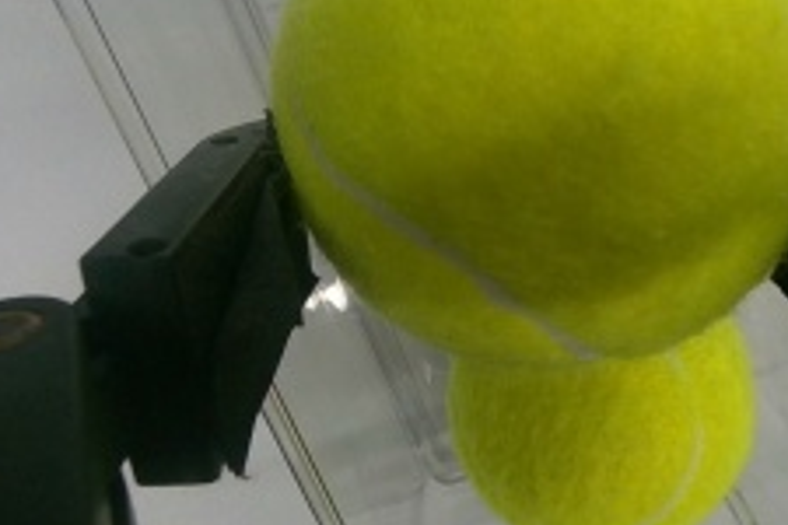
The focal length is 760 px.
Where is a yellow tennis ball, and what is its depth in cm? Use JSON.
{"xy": [604, 446], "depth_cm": 14.2}
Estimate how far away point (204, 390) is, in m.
0.071
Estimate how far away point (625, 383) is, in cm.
14.0
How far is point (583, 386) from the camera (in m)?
0.141
